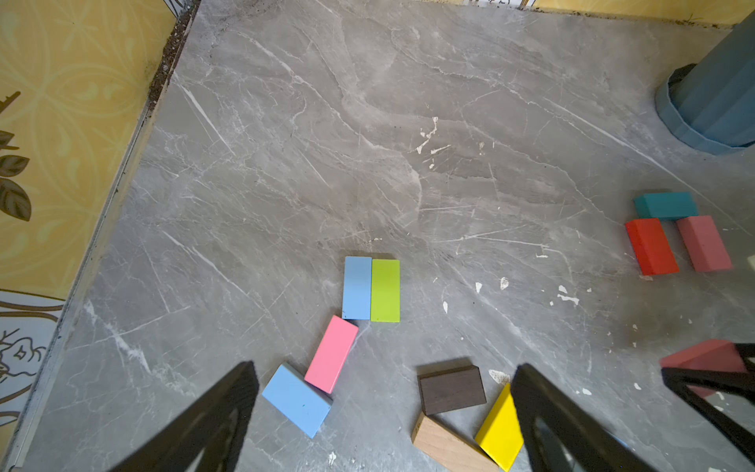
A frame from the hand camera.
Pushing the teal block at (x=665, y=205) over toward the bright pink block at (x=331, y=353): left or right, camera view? left
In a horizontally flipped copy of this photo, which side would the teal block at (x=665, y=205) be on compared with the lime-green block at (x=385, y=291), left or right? left
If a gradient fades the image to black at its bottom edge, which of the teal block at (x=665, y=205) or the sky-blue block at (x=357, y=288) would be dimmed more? the sky-blue block
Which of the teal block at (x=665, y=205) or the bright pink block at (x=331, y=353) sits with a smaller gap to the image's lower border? the bright pink block
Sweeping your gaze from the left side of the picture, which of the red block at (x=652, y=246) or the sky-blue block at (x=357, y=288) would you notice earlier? the sky-blue block
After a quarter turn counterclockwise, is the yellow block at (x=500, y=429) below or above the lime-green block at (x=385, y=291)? above
